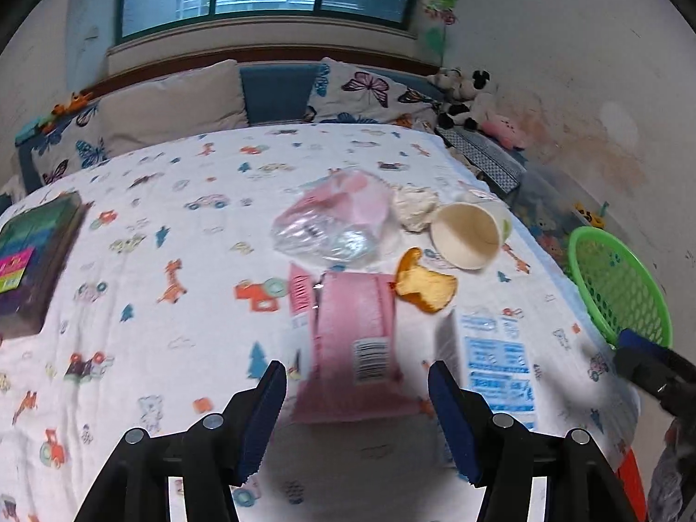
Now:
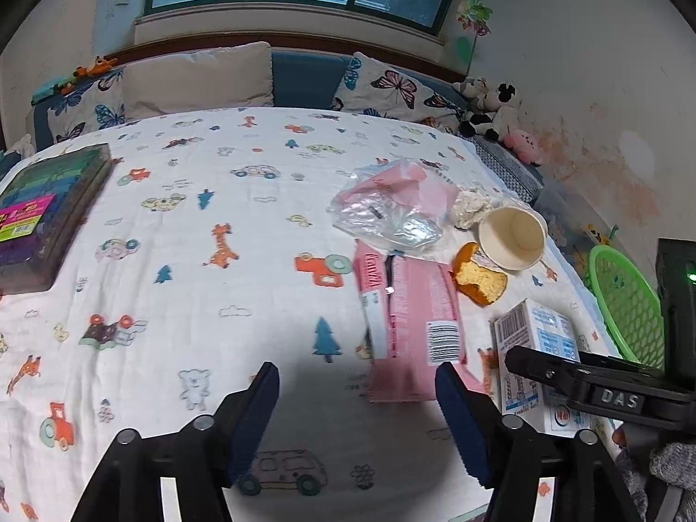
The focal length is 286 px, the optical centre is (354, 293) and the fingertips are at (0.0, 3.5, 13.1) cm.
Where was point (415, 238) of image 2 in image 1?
[351, 252]
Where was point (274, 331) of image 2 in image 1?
[213, 359]
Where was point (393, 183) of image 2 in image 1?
[325, 198]
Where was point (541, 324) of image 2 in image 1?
[473, 332]
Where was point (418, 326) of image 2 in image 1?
[344, 346]
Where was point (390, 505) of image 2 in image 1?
[322, 519]
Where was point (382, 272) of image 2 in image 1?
[310, 293]
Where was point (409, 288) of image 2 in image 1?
[336, 307]
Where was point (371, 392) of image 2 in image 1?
[297, 413]
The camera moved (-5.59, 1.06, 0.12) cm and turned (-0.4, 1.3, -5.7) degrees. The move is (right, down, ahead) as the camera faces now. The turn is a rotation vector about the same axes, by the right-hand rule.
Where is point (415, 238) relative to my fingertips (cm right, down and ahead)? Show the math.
Same point in image 1: (351, 252)
Lens distortion: small
With the camera's turn undone = (351, 252) rotated by (0.4, -1.3, 5.7) degrees = (349, 250)
Parallax in x = 349 - 415 = -66 px
Pixels from centre = 349 - 354 = -5 px
Depth = (focal length * move right - pixels from centre * move ahead) / parallax = (286 * (-5.59) - (-5) * 0.12) / (-66) = (-1598.74 - (-0.6)) / (-66) = -1598.14 / (-66) = 24.2 cm
Right of the camera: about 5.3 cm
Down from the camera: about -4.8 cm
From the fingertips = (right, down, depth) - fingertips = (5.3, -4.8, 24.2) - (0.0, 3.5, 13.1) = (5.3, -8.3, 11.1) cm
Between the fingers? no
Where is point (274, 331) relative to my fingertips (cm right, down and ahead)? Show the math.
Same point in image 1: (213, 359)
Lens distortion: too large to triangulate
Estimated depth: about 17.8 cm
Right of the camera: about -5.2 cm
Down from the camera: about 2.4 cm
From the fingertips = (right, down, depth) - fingertips = (-5.2, 2.4, 17.8) - (0.0, 3.5, 13.1) = (-5.2, -1.1, 4.7) cm
Between the fingers? no
